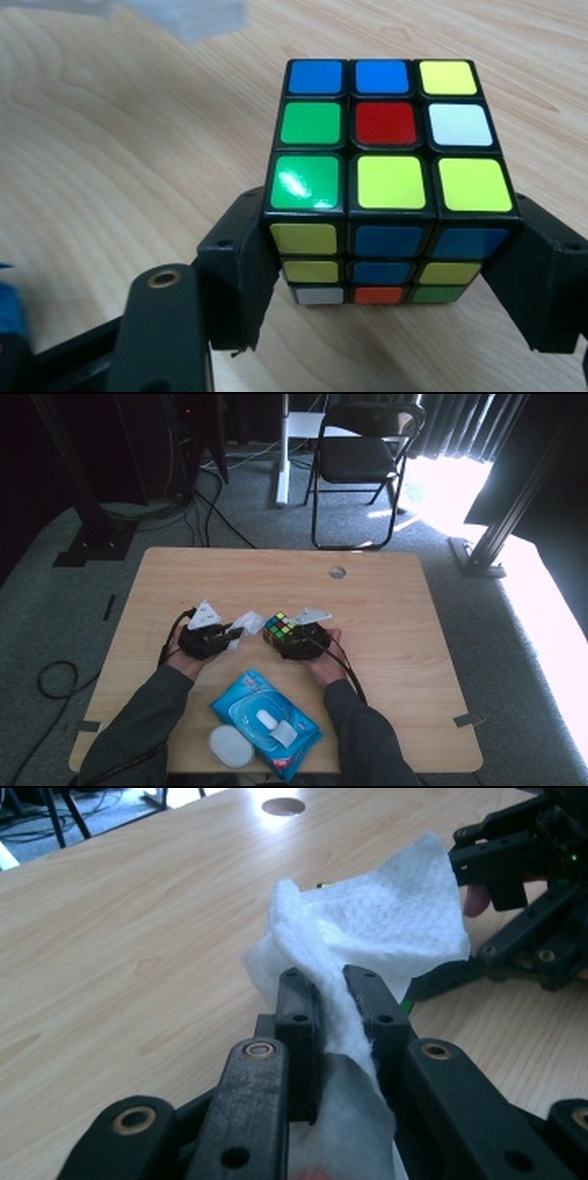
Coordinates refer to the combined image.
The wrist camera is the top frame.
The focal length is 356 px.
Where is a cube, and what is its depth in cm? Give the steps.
Pixel: (391, 172)
Opposite edges: (266, 181), (508, 181)
Span in the image = 508 − 266 = 242 px
Physical span ≈ 5.0 cm
Depth = focal length × physical span / span in the image = 356 × 5.0 / 242 = 7.4 cm
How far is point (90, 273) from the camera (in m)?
0.13
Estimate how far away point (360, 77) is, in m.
0.09
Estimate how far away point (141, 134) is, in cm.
17.4
